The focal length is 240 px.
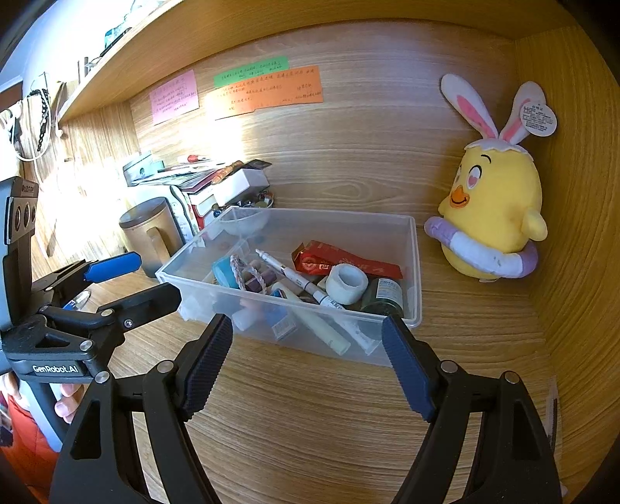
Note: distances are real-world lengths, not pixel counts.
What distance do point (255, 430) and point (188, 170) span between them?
377mm

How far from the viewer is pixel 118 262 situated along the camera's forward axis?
0.168m

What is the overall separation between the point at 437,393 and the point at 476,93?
1.131 feet

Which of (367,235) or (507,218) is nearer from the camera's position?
(507,218)

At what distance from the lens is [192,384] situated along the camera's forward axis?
2.60 inches

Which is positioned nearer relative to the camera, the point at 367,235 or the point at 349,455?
the point at 349,455

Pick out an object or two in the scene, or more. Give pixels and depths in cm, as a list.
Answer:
- yellow plush chick [492,216]: 19.0 cm

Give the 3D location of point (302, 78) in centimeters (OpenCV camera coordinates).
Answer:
(-0.5, -27.5, 29.3)

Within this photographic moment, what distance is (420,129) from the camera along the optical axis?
0.288m

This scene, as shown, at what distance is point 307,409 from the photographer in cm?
17.3

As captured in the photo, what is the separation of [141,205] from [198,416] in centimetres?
33.4

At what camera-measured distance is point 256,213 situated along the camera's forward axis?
0.331m

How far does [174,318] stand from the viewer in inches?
10.78

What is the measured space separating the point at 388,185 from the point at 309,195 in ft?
0.449

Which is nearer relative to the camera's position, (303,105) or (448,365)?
(448,365)

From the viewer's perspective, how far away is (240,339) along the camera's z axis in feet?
0.791

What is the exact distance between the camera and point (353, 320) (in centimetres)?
16.3

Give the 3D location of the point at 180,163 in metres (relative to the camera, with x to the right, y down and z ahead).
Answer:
(-0.272, -0.204, 0.444)
